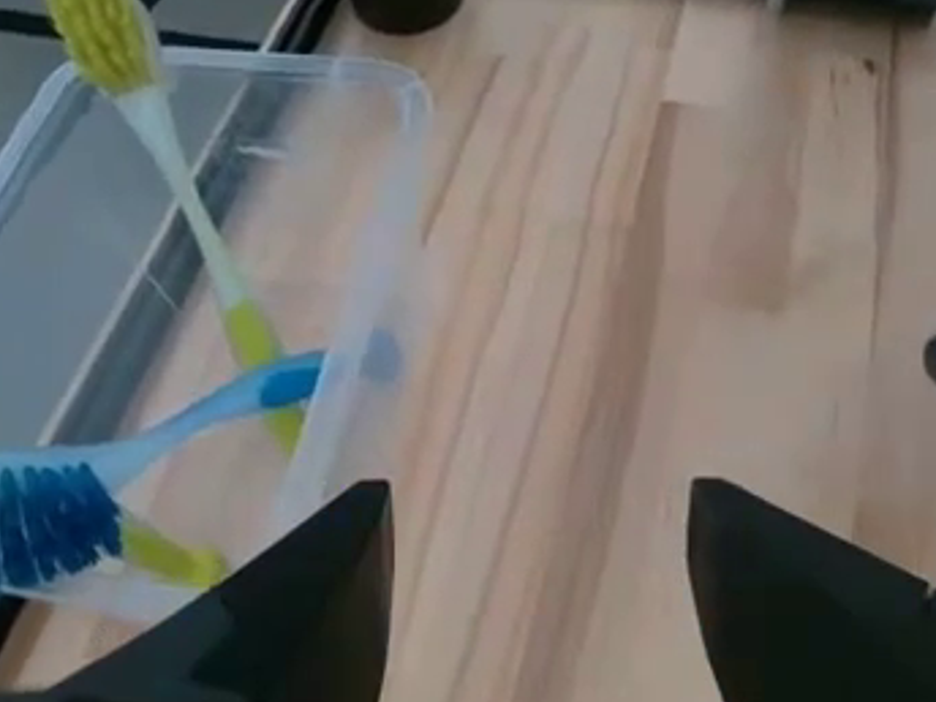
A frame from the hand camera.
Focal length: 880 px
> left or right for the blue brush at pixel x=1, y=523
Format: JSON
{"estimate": "left"}
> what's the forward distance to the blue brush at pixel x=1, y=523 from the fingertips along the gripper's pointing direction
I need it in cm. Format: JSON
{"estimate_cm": 14.2}
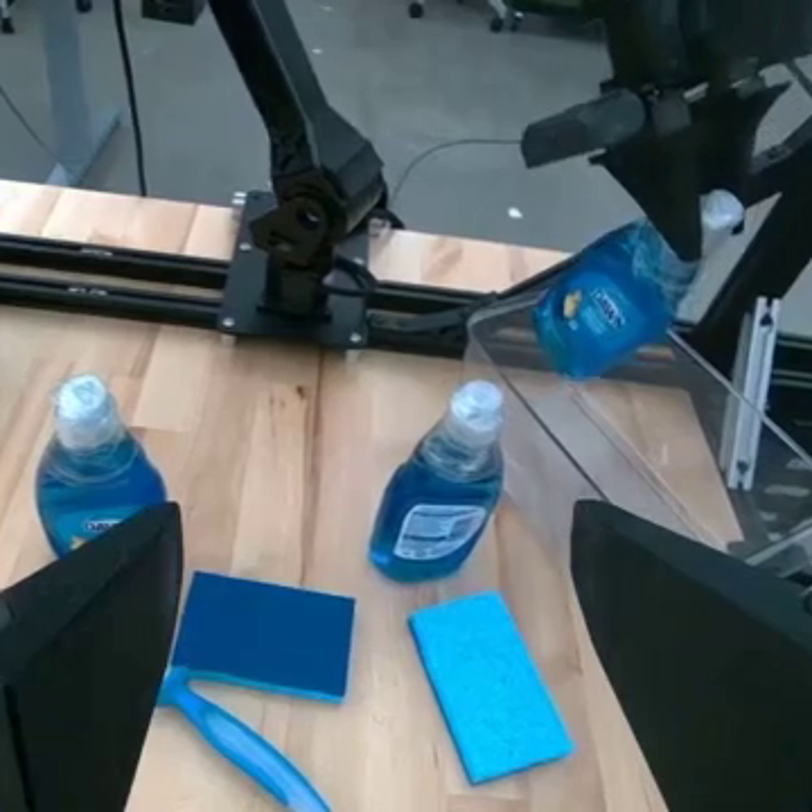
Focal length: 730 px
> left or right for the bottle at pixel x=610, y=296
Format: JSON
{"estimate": "right"}
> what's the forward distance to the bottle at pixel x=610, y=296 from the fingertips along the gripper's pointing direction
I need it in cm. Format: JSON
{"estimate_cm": 35.7}
